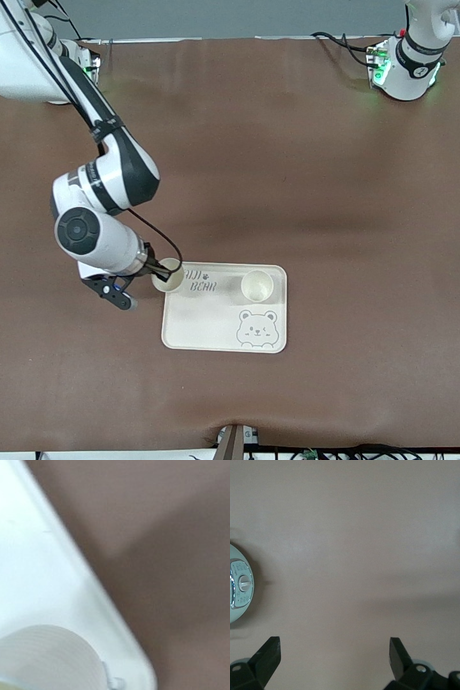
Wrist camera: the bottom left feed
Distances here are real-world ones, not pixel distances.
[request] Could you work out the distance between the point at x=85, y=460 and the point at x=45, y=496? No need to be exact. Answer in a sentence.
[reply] The point at x=45, y=496 lies at a distance from the point at x=85, y=460 of about 3 centimeters.
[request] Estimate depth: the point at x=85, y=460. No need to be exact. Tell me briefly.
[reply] The camera depth at the point at x=85, y=460 is 25 centimeters.
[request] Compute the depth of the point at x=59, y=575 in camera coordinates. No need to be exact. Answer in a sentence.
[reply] From the viewpoint of this photo, the point at x=59, y=575 is 26 centimeters away.
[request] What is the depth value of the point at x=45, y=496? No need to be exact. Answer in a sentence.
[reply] The estimated depth of the point at x=45, y=496 from the camera is 26 centimeters.
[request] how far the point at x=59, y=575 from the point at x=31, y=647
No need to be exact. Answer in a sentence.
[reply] distance from the point at x=59, y=575 to the point at x=31, y=647 is roughly 10 centimeters
